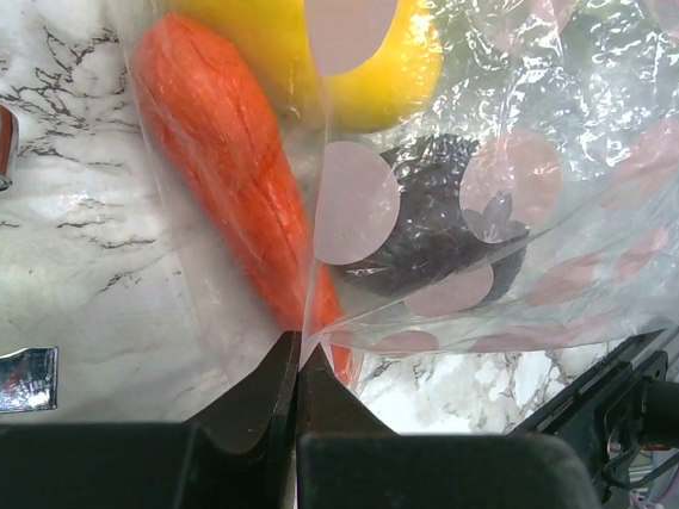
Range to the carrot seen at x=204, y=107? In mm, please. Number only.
136
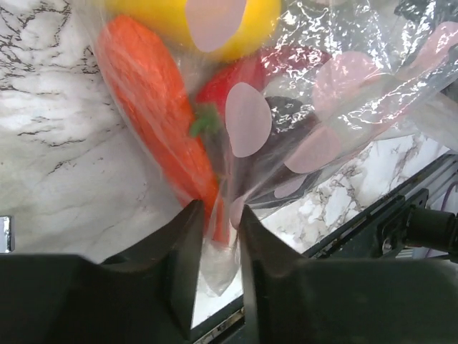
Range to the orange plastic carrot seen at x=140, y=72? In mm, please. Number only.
118
